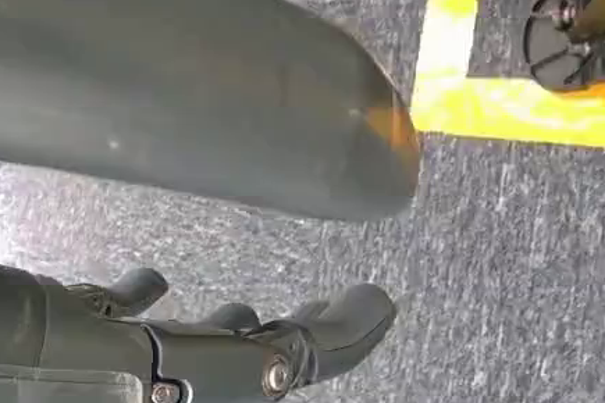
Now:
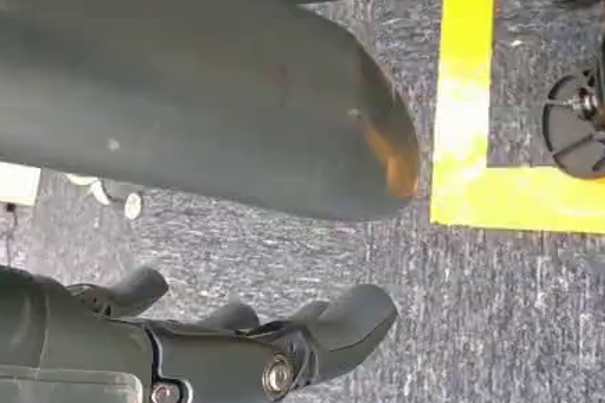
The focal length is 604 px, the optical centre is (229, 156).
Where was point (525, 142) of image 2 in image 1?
[505, 54]
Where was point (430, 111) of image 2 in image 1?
[419, 21]
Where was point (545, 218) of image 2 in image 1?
[515, 128]
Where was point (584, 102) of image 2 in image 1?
[563, 13]
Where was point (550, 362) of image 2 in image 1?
[503, 260]
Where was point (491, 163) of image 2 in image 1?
[471, 74]
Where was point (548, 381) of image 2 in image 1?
[499, 277]
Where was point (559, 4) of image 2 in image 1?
out of view
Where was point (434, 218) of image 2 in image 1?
[412, 125]
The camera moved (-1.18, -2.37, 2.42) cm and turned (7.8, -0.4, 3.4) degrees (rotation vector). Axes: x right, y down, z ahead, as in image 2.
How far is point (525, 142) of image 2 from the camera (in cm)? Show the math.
Same point in image 1: (505, 54)
Lens distortion: small
Without the rotation = (505, 54) rotated by (-7.8, 0.4, -3.4) degrees = (502, 121)
Parallax in x = 502 - 525 = -23 px
Pixels from centre = 502 - 229 = 273 px
Depth = (focal length * move right - pixels from centre * move ahead) / parallax = (604 * (-1.18) - 273 * 2.42) / (-23) = (-712.72 - 660.66) / (-23) = -1373.38 / (-23) = 59.7 cm
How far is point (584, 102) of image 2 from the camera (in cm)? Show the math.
Same point in image 1: (563, 13)
Lens distortion: small
Without the rotation = (563, 13) rotated by (-7.8, 0.4, -3.4) degrees = (554, 78)
Parallax in x = 554 - 584 = -30 px
Pixels from centre = 554 - 229 = 325 px
Depth = (focal length * move right - pixels from centre * move ahead) / parallax = (604 * (-1.18) - 325 * 2.42) / (-30) = (-712.72 - 786.5) / (-30) = -1499.22 / (-30) = 50.0 cm
